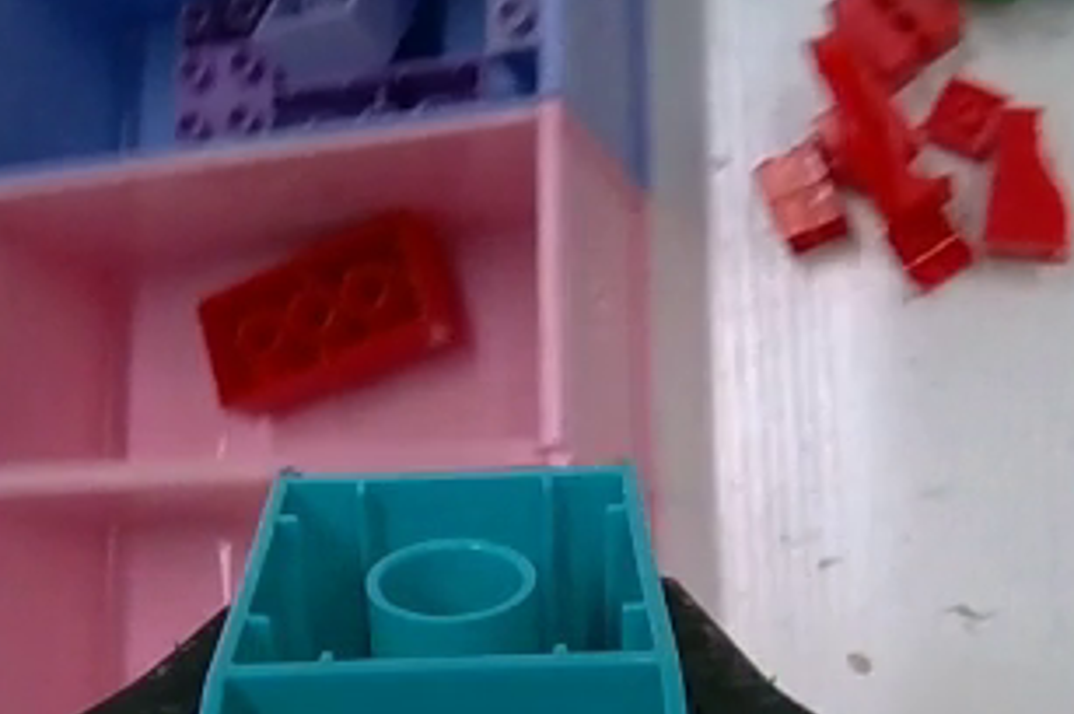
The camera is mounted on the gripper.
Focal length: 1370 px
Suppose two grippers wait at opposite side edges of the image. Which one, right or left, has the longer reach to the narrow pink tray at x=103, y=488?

right

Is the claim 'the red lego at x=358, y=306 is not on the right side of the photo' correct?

yes

